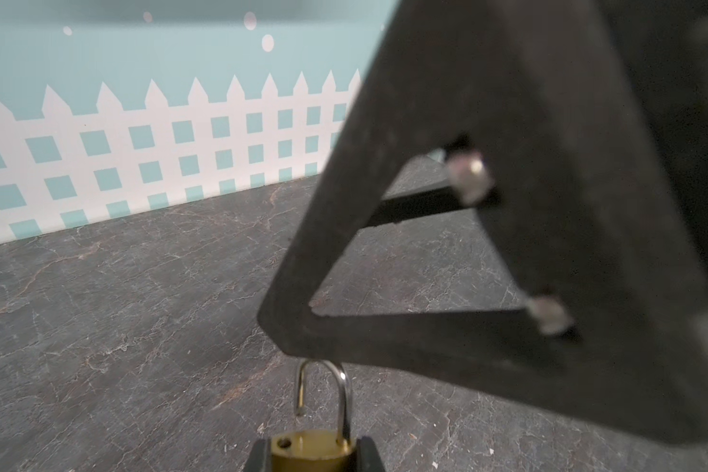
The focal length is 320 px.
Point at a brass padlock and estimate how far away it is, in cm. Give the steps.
Position in the image: (310, 455)
Opposite edges: (271, 448), (353, 447)
Span in pixels = sqrt((353 - 271)^2 + (448 - 447)^2) = 82 px
Physical span: about 2.2 cm
Depth = focal length * physical span / span in pixels = 320 * 2.2 / 82 = 8.6 cm
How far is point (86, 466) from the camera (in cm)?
24.2
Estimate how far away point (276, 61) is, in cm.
51.9
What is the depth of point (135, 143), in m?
0.476
